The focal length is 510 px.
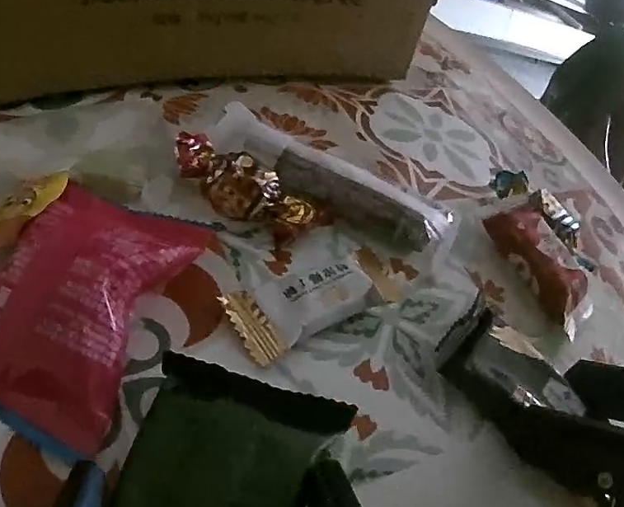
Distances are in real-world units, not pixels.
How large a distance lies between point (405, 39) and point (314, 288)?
179 millimetres

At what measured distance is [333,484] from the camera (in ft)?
0.341

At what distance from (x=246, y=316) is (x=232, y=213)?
1.87 inches

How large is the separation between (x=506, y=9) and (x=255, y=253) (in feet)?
8.562

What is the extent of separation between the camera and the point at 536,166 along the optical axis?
0.921 feet

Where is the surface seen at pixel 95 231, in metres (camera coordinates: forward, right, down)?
(0.136, -0.061, -0.008)

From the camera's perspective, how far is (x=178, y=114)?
0.226 meters

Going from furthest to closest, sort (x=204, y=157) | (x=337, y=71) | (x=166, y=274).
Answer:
(x=337, y=71) → (x=204, y=157) → (x=166, y=274)

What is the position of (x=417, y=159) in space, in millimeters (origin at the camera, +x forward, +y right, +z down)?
(245, 53, -47)

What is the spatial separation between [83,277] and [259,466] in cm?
6.7

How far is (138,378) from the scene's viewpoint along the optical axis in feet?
0.438

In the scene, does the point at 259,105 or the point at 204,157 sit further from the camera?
the point at 259,105

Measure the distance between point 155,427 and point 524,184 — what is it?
200mm

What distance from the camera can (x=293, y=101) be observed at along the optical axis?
253 mm

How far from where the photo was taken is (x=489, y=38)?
92.22 inches

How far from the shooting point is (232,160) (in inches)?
7.02

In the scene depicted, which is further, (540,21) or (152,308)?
(540,21)

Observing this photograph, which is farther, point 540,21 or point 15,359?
point 540,21

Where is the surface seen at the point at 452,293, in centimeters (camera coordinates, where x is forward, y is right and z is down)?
(18.8, 5.4, 1.4)

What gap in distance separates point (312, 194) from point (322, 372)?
70mm

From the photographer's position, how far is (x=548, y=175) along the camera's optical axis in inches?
10.98

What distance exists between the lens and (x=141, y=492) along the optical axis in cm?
10.1

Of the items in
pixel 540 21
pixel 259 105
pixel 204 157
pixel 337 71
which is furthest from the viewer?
pixel 540 21
